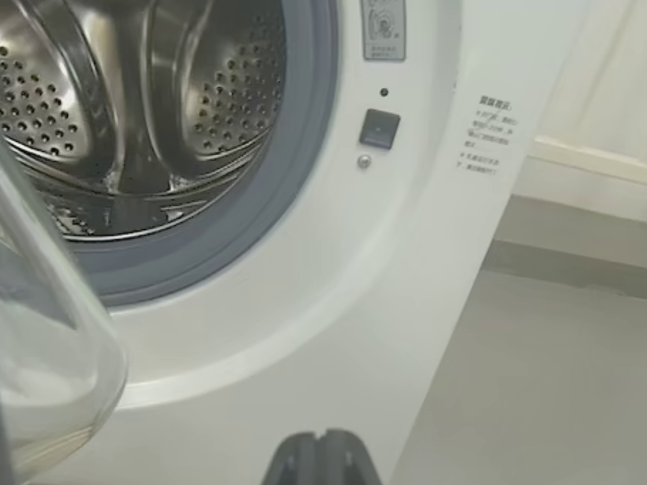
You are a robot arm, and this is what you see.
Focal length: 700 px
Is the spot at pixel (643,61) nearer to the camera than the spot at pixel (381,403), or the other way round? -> spot at pixel (381,403)
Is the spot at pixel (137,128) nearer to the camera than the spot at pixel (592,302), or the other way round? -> spot at pixel (137,128)
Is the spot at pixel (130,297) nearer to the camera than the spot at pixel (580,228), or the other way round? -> spot at pixel (130,297)
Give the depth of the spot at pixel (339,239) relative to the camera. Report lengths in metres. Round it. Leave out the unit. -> 0.46
